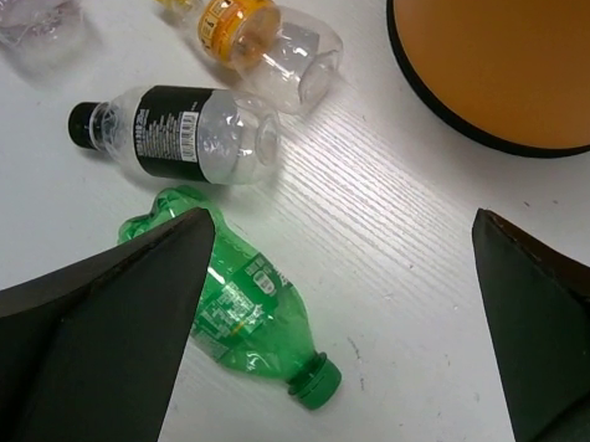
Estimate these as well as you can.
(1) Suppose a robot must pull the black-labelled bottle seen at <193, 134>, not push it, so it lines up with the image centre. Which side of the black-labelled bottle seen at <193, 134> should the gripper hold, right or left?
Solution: Right
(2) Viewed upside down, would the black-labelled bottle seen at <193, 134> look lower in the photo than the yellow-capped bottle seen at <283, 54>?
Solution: No
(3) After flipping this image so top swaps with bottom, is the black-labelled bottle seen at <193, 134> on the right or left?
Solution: Left
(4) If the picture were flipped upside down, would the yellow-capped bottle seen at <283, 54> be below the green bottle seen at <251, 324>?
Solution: Yes
